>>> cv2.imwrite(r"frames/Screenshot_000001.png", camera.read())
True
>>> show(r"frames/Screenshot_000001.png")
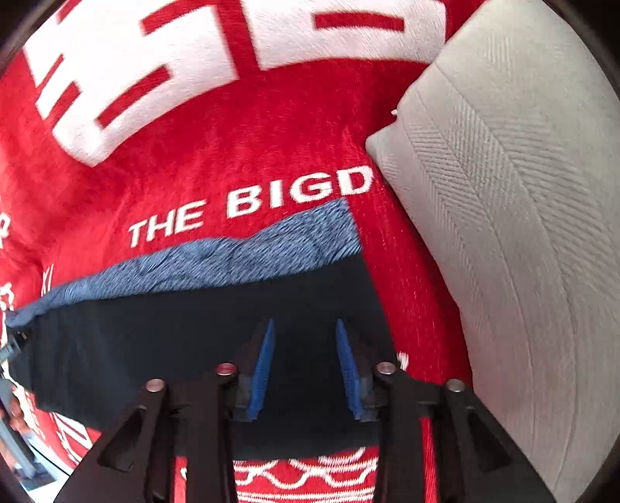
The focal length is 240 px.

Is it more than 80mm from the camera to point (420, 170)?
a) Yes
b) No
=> a
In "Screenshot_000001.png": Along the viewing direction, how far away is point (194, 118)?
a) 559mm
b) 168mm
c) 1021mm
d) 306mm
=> b
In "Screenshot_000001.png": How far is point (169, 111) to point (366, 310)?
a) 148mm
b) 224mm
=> b
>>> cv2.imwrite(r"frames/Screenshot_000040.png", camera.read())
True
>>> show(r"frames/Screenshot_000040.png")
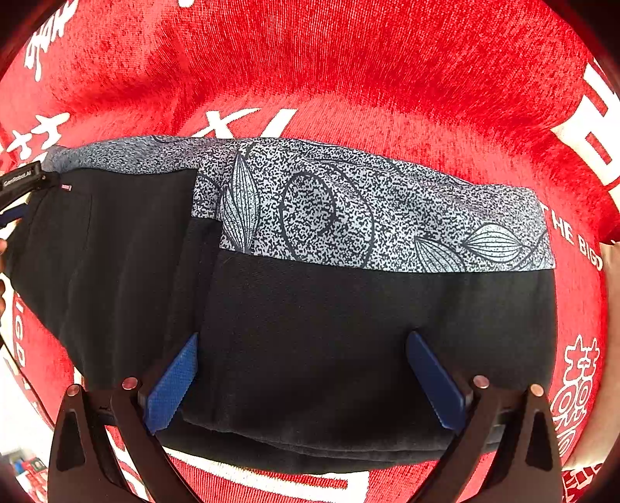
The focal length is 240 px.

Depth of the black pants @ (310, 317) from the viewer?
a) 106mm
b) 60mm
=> a
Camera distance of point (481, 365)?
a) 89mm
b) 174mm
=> a
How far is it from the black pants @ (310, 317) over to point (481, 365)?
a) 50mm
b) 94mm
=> b
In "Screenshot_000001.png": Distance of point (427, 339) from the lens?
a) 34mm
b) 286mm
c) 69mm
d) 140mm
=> d
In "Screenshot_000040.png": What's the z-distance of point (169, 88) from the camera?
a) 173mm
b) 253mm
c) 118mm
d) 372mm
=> a
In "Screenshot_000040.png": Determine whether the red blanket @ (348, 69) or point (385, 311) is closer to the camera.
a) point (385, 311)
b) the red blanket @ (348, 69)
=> a
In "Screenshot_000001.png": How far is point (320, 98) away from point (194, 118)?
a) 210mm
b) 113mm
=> b
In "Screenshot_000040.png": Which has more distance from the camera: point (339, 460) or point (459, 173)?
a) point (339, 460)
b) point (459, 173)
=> b
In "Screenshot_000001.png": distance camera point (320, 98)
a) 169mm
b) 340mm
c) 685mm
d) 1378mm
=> a
